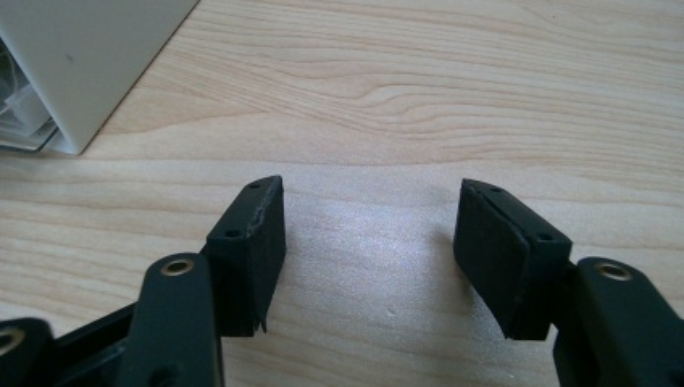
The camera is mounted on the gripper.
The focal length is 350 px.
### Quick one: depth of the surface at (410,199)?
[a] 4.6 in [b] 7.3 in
a

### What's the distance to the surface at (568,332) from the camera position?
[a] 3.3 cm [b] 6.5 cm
b

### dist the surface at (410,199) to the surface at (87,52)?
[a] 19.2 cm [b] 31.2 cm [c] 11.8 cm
c

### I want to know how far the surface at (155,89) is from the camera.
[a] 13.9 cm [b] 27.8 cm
a

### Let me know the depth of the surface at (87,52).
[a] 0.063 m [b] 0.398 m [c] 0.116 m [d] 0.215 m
c

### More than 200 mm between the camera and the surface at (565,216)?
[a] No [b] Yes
a

